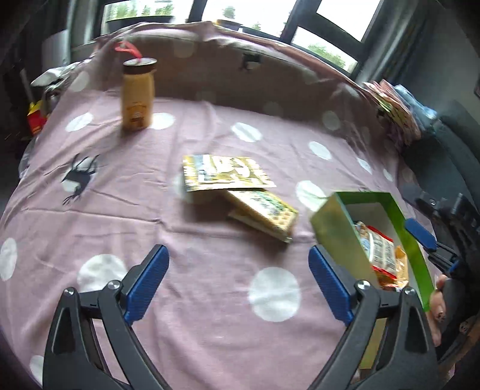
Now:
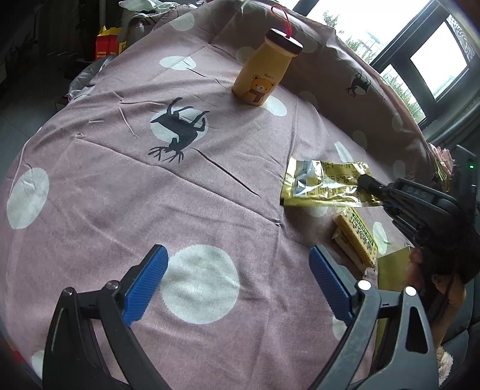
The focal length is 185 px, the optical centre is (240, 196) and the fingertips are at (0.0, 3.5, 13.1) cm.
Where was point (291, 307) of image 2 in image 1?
[185, 292]
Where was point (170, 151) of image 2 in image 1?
[75, 196]
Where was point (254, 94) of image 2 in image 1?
[136, 121]
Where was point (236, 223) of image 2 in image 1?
[121, 232]
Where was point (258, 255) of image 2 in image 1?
[142, 252]
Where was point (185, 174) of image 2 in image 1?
[85, 209]
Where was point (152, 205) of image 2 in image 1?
[68, 237]
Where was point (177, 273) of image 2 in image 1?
[86, 277]
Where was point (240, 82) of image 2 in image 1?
[123, 116]
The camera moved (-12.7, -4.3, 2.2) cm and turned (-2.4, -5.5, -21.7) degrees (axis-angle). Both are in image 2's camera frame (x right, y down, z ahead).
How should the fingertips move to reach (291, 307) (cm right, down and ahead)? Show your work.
Same point in image 1: (185, 292)
Lens distortion: too large to triangulate
Estimated depth ≈ 15.8 cm
Right of the camera ≈ 5.2 cm
Down from the camera ≈ 11.3 cm
Offset = (right, down, depth) − fingertips = (5.2, 11.3, 15.8) − (0.0, 3.5, 13.1) = (5.2, 7.8, 2.7) cm
Between the fingers? no
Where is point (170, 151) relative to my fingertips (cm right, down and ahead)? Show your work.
Same point in image 1: (75, 196)
Lens distortion: too large to triangulate
Estimated depth ≈ 17.9 cm
Right of the camera ≈ -7.3 cm
Down from the camera ≈ -4.7 cm
Offset = (right, down, depth) − fingertips = (-7.3, -4.7, 17.9) − (0.0, 3.5, 13.1) = (-7.3, -8.2, 4.8) cm
Between the fingers? no
